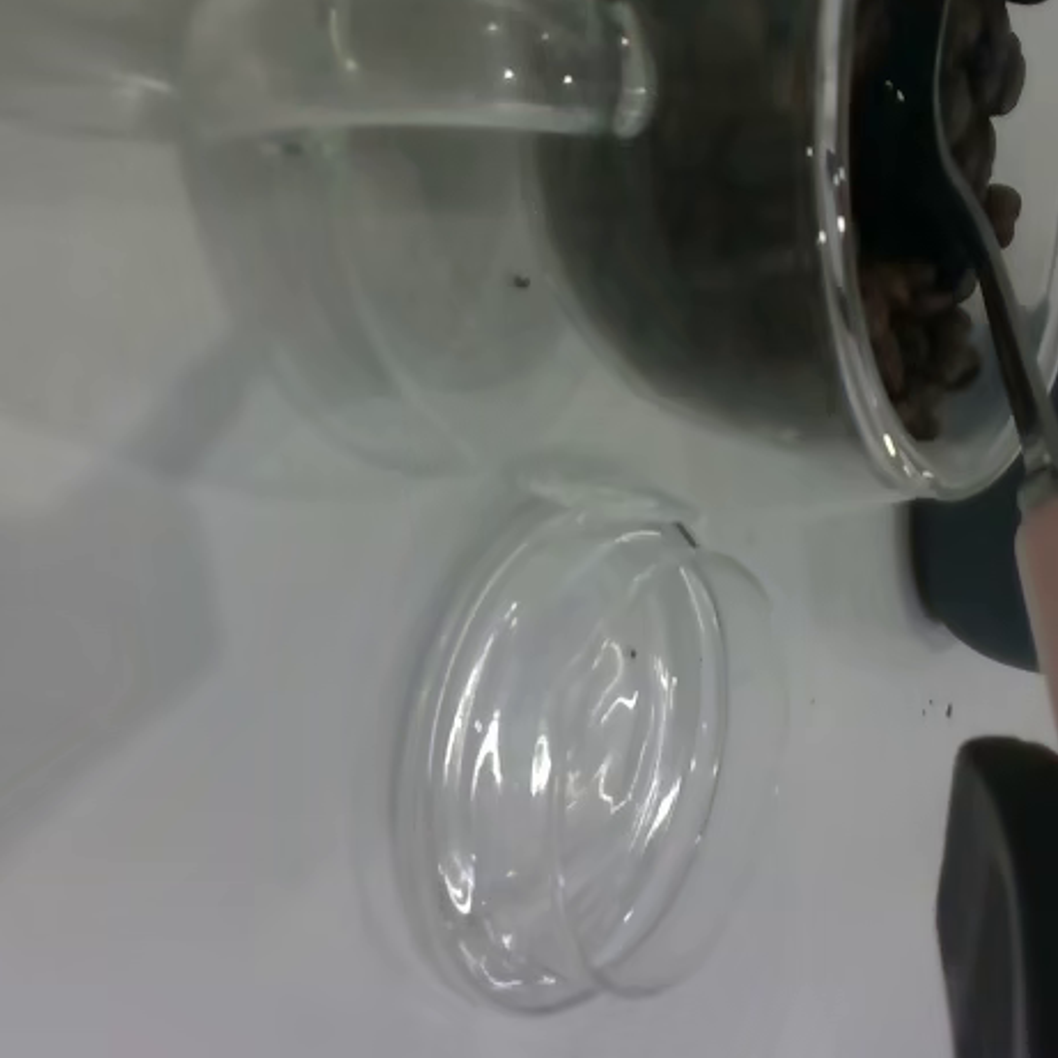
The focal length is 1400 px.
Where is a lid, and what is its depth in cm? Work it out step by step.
Position in the image: (597, 730)
Edge pixels: (537, 1009), (644, 497)
Span in the image = sqrt((644 - 537)^2 + (1009 - 497)^2) = 523 px
True span ≈ 9.4 cm
Distance = focal length * true span / span in the image = 1400 * 9.4 / 523 = 25.2 cm
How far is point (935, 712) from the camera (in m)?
0.390
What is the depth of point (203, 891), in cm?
18.7
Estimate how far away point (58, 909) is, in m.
0.170
